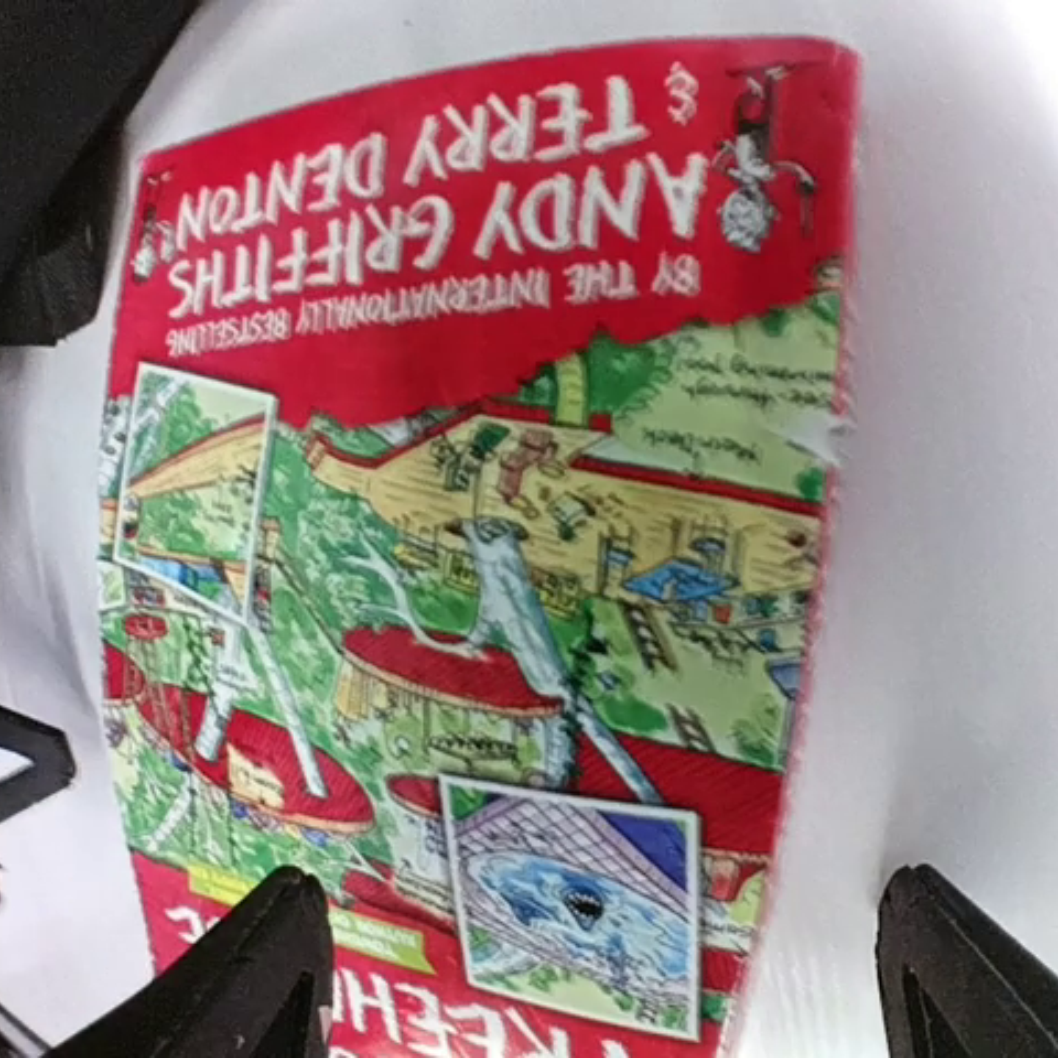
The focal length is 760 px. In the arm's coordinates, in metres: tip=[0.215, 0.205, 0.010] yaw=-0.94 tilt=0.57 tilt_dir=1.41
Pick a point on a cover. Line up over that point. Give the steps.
Cover: pixel (483, 552)
Spot straight below the gripper: (638, 909)
Error right in the image ≈ -0.020 m
Error up in the image ≈ 0.048 m
Image right, in the arm's axes = (cos(yaw), sin(yaw)) = (cos(-0.94), sin(-0.94)) = (0.590, -0.808)
Image up, in the arm's axes = (-sin(yaw), cos(yaw)) = (0.808, 0.590)
Move = error right × image right + error up × image up = -0.020 × (0.590, -0.808) + 0.048 × (0.808, 0.590) = (0.027, 0.044) m
Goal = tip + move = (0.215, 0.205) + (0.027, 0.044) = (0.242, 0.249) m
Distance to move = √(0.027² + 0.044²) = 0.052 m
Lined up already (within 0.02 m)? 0.052 ≥ 0.02, so no
